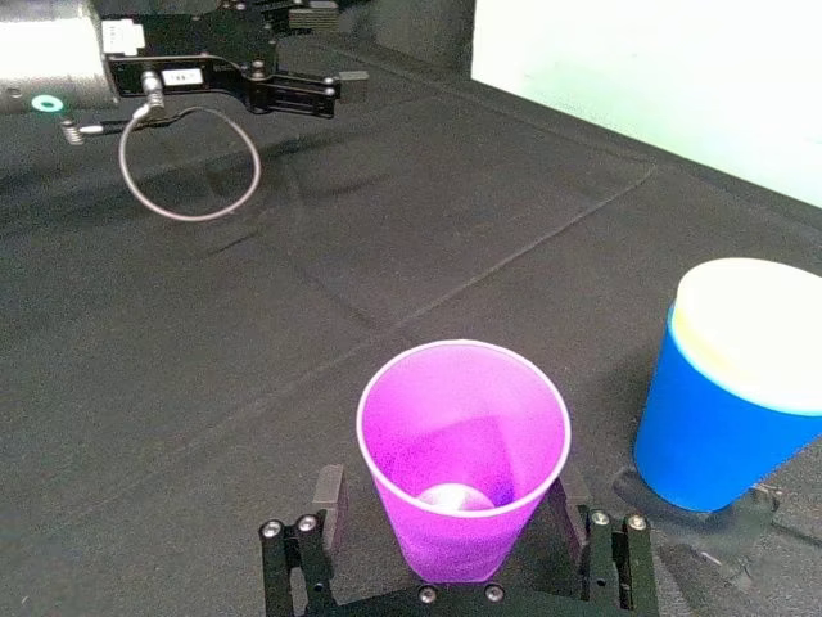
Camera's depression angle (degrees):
42
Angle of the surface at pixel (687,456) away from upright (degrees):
6
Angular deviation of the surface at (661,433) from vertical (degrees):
7
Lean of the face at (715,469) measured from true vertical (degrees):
7
